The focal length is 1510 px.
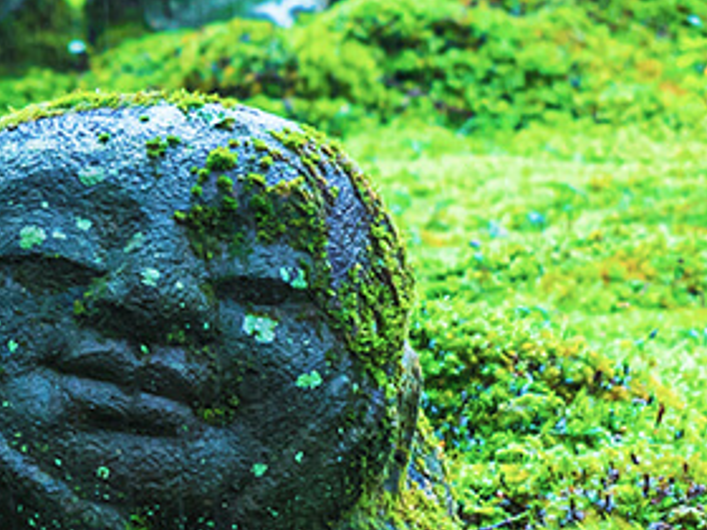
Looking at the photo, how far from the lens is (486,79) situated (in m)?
12.9

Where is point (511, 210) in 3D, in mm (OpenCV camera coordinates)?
(1005, -351, 9797)

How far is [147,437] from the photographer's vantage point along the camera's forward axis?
399 cm

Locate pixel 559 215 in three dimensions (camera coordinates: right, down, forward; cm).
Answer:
(130, -32, 973)

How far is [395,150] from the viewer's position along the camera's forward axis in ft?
37.8

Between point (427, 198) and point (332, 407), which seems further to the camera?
point (427, 198)

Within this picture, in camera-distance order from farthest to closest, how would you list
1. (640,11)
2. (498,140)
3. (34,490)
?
(640,11) > (498,140) > (34,490)

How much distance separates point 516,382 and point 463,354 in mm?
259

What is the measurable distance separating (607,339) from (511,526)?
8.05ft

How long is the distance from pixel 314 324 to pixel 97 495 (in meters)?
0.74

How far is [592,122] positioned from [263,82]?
268 cm

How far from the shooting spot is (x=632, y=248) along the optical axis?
8775 mm

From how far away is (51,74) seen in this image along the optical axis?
1337 centimetres

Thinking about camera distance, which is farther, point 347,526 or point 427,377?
point 427,377

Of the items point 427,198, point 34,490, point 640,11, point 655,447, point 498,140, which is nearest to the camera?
point 34,490

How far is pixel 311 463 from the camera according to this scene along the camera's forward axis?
410 centimetres

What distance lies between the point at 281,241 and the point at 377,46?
9.03 metres

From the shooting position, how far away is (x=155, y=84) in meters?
12.3

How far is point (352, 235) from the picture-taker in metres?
4.30

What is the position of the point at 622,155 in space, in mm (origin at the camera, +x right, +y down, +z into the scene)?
(2009, -830, 11516)

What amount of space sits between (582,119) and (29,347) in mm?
8925

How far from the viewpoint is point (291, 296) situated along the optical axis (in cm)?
407

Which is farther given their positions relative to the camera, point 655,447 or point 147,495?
point 655,447
